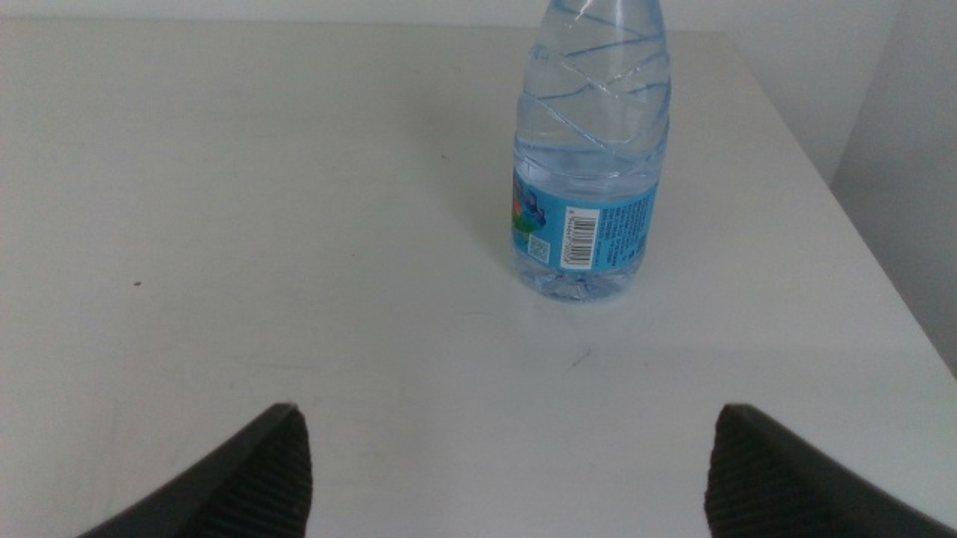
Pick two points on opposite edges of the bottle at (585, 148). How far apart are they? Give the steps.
True size ≈ 6.0 cm
Edges: (514, 145), (663, 153)
Size in the image = √((663 - 514)² + (153 - 145)²) = 149 px
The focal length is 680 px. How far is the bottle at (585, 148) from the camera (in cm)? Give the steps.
Distance from the camera = focal length × true size / size in the image = 680 × 6.0 / 149 = 27.4 cm
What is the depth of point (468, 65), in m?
0.519
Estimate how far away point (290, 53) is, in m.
0.528
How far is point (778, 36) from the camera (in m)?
0.578
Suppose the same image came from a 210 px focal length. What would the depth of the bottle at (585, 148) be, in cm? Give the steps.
Distance from the camera = focal length × true size / size in the image = 210 × 6.0 / 149 = 8.5 cm
